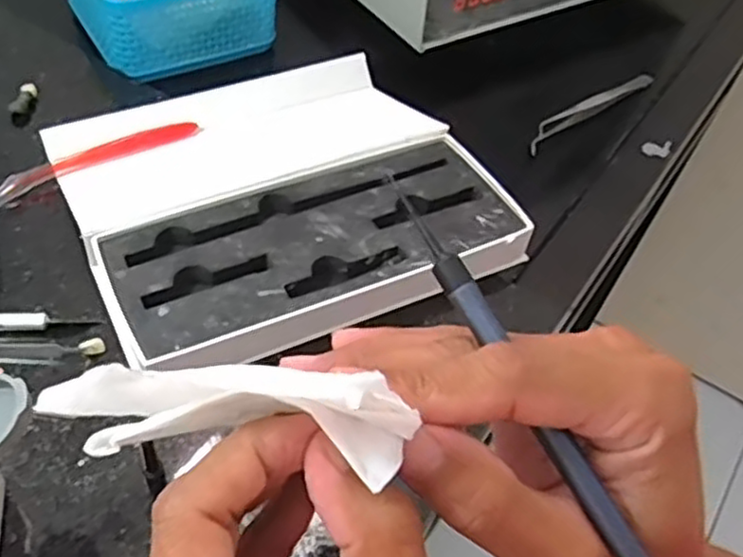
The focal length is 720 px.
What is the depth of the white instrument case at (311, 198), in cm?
40.2
